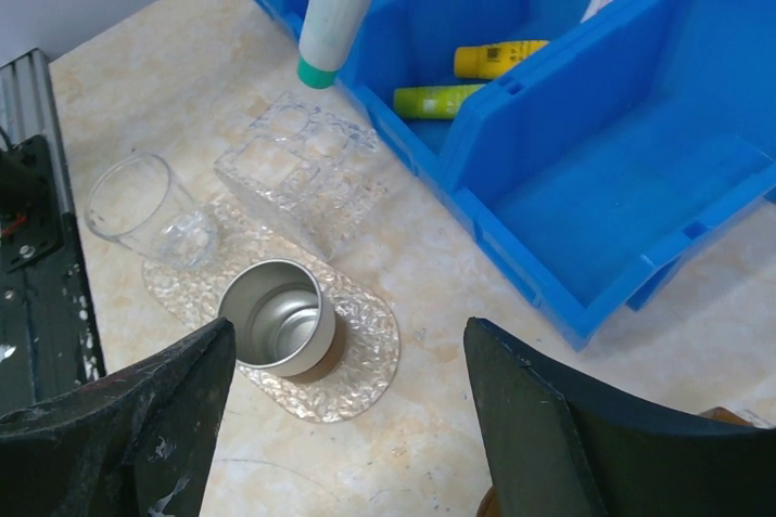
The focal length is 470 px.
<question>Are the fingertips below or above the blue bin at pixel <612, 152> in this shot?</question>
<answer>below</answer>
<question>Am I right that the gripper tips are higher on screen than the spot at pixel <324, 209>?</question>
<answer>no</answer>
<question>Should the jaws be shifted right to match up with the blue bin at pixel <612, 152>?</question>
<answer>yes</answer>
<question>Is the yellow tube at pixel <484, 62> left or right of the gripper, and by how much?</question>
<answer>11.7 cm right</answer>
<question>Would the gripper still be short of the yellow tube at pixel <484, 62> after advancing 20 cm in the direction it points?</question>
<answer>yes</answer>
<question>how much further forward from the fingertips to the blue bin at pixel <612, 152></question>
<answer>24.6 cm</answer>
